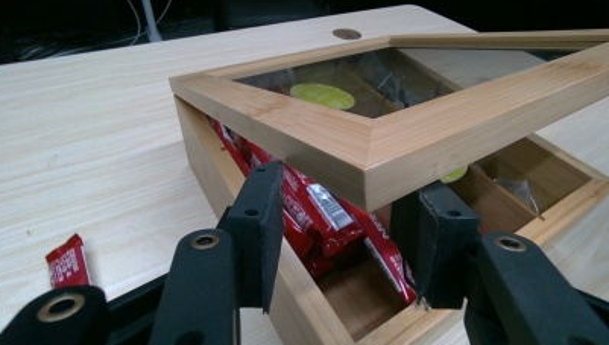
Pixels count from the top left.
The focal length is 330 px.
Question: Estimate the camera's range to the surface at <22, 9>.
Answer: 1596 mm.

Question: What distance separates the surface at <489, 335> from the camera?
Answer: 65 mm.

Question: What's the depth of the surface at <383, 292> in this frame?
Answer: 222 mm.

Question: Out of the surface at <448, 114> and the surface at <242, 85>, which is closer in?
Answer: The surface at <448, 114>.

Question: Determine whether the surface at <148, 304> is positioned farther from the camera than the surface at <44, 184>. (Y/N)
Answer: N.

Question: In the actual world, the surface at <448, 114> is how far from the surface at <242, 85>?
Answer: 130 mm.

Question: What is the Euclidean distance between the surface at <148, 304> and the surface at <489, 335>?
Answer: 69 mm.

